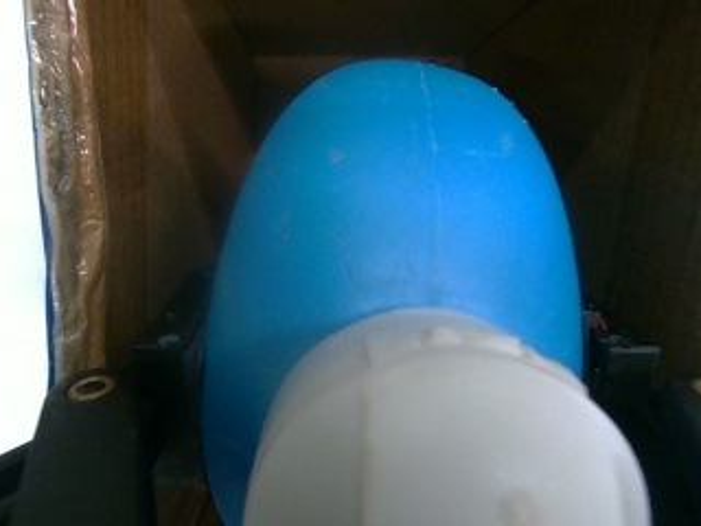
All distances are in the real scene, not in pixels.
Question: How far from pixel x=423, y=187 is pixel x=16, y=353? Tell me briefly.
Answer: distance from pixel x=16, y=353 to pixel x=423, y=187 is roughly 25.1 centimetres

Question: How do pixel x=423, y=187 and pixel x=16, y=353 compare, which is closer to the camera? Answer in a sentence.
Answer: Comparing how far pixel x=423, y=187 and pixel x=16, y=353 are from the camera, the nearer is pixel x=423, y=187.

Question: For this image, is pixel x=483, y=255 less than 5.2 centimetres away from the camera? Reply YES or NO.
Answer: NO.

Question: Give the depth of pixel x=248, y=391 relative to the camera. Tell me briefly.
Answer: Pixel x=248, y=391 has a depth from the camera of 7.3 centimetres.

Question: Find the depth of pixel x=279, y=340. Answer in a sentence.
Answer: The estimated depth of pixel x=279, y=340 from the camera is 7.1 centimetres.

